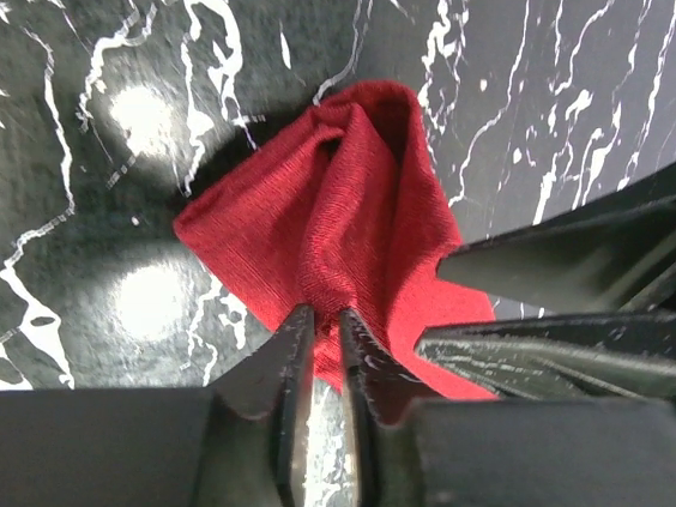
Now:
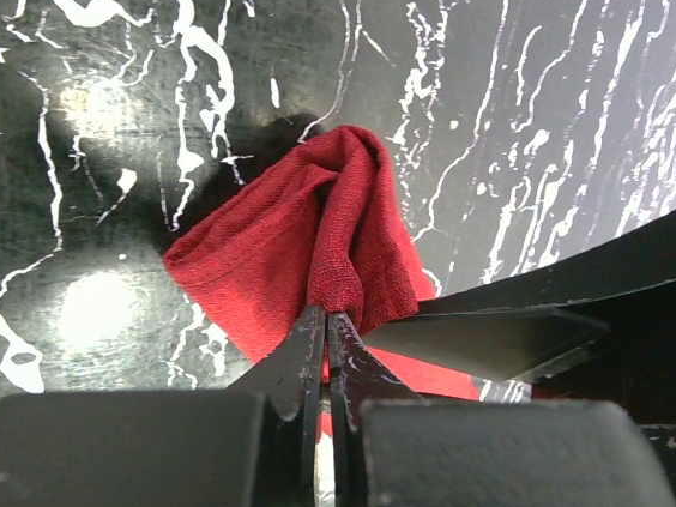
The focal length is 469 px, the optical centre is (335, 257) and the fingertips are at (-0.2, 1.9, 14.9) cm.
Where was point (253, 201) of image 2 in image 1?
[265, 164]
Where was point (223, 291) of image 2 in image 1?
[233, 253]
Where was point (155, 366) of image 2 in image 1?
[174, 335]
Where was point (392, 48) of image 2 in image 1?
[411, 1]
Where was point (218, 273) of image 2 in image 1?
[225, 236]
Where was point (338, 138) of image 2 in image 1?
[356, 95]
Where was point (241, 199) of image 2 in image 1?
[254, 162]
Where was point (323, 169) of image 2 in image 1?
[335, 127]
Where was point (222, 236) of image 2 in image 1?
[231, 199]
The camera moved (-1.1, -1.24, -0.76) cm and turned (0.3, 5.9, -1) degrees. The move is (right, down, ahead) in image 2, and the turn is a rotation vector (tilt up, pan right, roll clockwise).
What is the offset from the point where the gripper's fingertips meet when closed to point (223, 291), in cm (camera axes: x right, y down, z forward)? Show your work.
In image 1: (233, 253)
Lens distortion: small
Without the rotation = (233, 253) rotated by (-0.3, -5.9, 1) degrees = (181, 253)
Parallax in x = 181 - 223 = -42 px
Pixels from centre = 181 - 335 = -154 px
Depth = (focal length * move right - pixels from centre * move ahead) / parallax = (469 * (-1.1) - (-154) * (-0.76)) / (-42) = (-515.9 - 117.04) / (-42) = -632.94 / (-42) = 15.1 cm
Right of the camera = (x - centre x) * depth / focal length = (223 - 335) * 15.1 / 469 = -3.6 cm
Down from the camera = (y - centre y) * depth / focal length = (291 - 257) * 15.1 / 469 = 1.1 cm
Offset = (right, down, depth) - fingertips = (-3.6, 1.1, 15.1) - (-0.2, 1.9, 14.9) = (-3.4, -0.8, 0.2) cm
Is that point where the fingertips would close? maybe
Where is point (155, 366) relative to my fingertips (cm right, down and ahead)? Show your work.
In image 1: (174, 335)
Lens distortion: small
Without the rotation = (174, 335) rotated by (-0.3, -5.9, 1) degrees = (116, 338)
Parallax in x = 116 - 155 = -39 px
Pixels from centre = 116 - 335 = -219 px
Depth = (focal length * move right - pixels from centre * move ahead) / parallax = (469 * (-1.1) - (-219) * (-0.76)) / (-39) = (-515.9 - 166.44) / (-39) = -682.34 / (-39) = 17.5 cm
Right of the camera = (x - centre x) * depth / focal length = (155 - 335) * 17.5 / 469 = -6.7 cm
Down from the camera = (y - centre y) * depth / focal length = (366 - 257) * 17.5 / 469 = 4.1 cm
Offset = (right, down, depth) - fingertips = (-6.7, 4.1, 17.5) - (-0.2, 1.9, 14.9) = (-6.5, 2.2, 2.6) cm
Is that point where the fingertips would close? no
